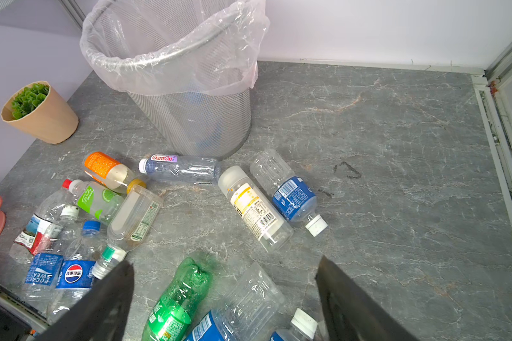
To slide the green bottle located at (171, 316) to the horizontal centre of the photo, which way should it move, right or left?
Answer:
right
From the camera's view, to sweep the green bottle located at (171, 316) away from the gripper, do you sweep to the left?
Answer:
yes
